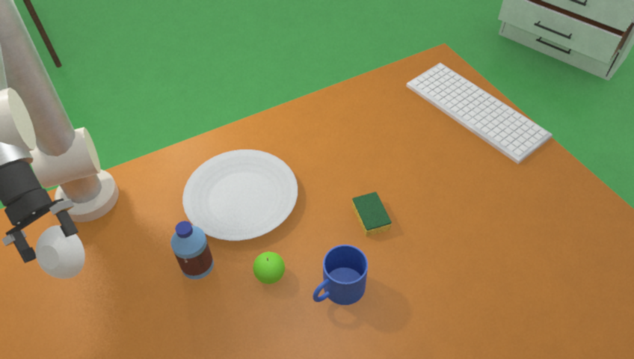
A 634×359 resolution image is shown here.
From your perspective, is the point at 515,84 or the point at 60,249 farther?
the point at 515,84

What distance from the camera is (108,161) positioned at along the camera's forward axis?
2228 mm

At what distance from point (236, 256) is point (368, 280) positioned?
27.3 cm

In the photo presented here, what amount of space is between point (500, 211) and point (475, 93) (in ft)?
1.173

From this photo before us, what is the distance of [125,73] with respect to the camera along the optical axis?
101.97 inches

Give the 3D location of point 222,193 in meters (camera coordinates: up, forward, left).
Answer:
(-0.031, 1.181, 0.211)

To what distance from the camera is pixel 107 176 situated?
1.176m

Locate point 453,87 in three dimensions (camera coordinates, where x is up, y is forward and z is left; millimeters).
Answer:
(237, 1370, -354)

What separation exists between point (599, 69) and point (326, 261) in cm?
209.2

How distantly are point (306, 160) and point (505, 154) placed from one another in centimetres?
46.5

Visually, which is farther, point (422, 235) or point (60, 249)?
point (422, 235)

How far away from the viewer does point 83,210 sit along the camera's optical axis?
1.119 metres

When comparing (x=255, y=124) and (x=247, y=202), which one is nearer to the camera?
(x=247, y=202)

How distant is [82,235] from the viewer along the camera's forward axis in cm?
112.0

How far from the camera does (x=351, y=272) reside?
1050 mm

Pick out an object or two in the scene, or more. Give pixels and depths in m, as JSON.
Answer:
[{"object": "keyboard", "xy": [480, 112], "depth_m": 1.315}, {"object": "sponge", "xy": [371, 214], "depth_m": 1.107}, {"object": "plate", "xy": [240, 194], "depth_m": 1.177}, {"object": "bottle", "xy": [191, 250], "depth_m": 0.977}]

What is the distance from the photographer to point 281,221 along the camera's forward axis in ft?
3.631

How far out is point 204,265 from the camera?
102.8 cm
